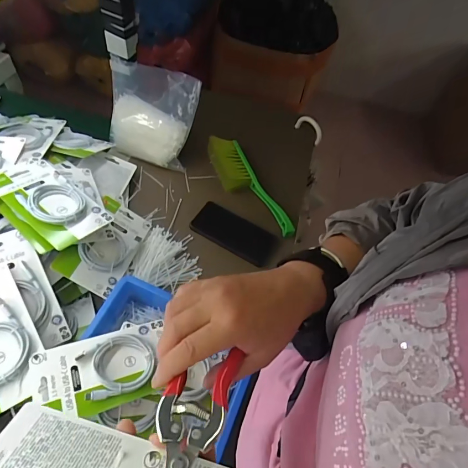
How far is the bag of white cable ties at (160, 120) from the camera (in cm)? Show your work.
Opposite edges: (158, 67), (138, 159)
Real size across the line of sight ≈ 19.4 cm
Size in pixels = sqrt((158 - 138)^2 + (159 - 67)^2) = 94 px
Focal length ≈ 340 px
Distance = focal length * real size / size in pixels = 340 * 19.4 / 94 = 70.2 cm
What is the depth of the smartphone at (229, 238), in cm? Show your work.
Opposite edges: (197, 213), (272, 255)
Real size across the line of sight ≈ 17.3 cm
Size in pixels = sqrt((272 - 197)^2 + (255 - 213)^2) = 86 px
Distance = focal length * real size / size in pixels = 340 * 17.3 / 86 = 68.4 cm
